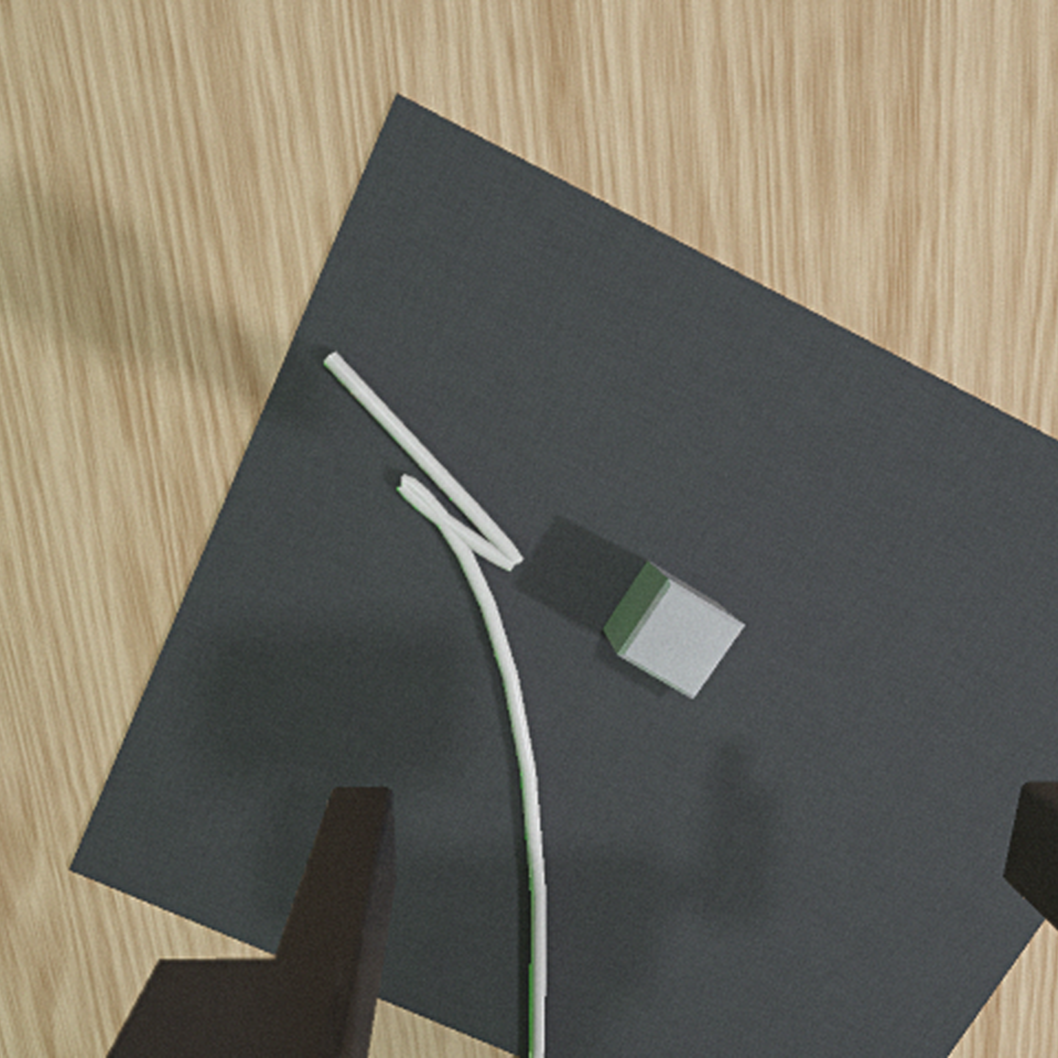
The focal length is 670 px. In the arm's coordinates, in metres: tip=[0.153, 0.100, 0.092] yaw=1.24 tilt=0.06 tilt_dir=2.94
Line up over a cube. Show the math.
Cube: at (671, 629)
Where the gripper would land: (590, 617)
Gap right in the picture ≈ 0.021 m
Gap up in the picture ≈ 0.005 m
Picture right, in the arm's axes = (cos(yaw), sin(yaw)) = (cos(1.24), sin(1.24)) = (0.325, 0.946)
Picture up, in the arm's axes = (-sin(yaw), cos(yaw)) = (-0.946, 0.325)
Move = gap right × picture right + gap up × picture up = 0.021 × (0.325, 0.946) + 0.005 × (-0.946, 0.325) = (0.002, 0.021) m
Goal = tip + move = (0.153, 0.100) + (0.002, 0.021) = (0.155, 0.121) m
Length of the move = √(0.002² + 0.021²) = 0.021 m
Lined up to begin with (within 0.02 m)? 0.021 ≥ 0.02, so no
